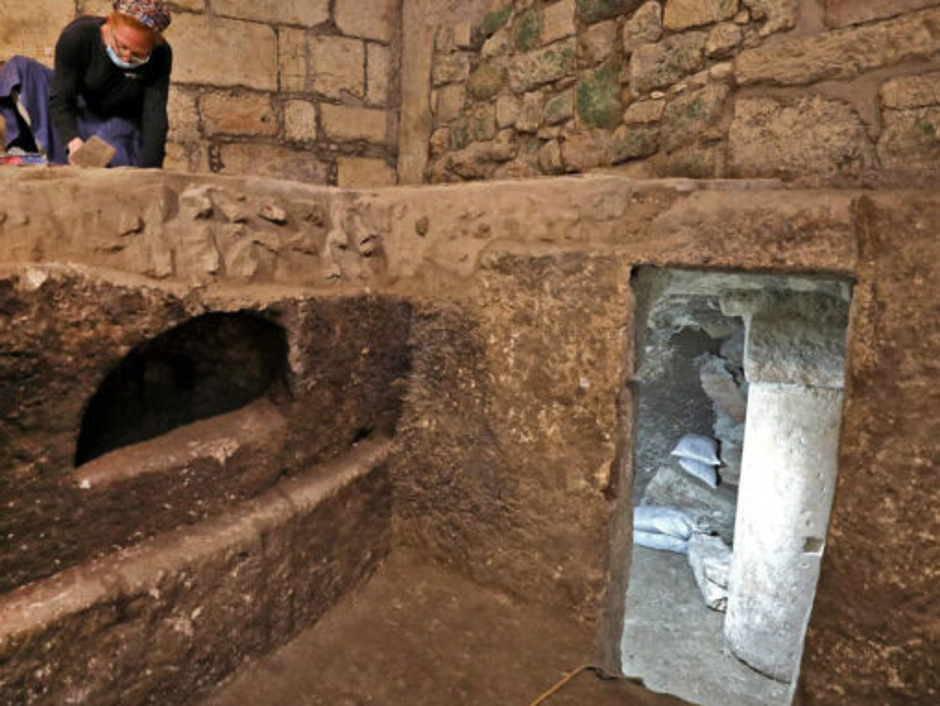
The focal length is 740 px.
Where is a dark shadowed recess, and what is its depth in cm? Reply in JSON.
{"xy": [185, 379], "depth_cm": 241.0}
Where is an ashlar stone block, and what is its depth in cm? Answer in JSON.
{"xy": [796, 139], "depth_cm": 299.0}
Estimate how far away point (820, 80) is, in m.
2.933
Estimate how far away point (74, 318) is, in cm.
192.7
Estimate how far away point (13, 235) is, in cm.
194.6
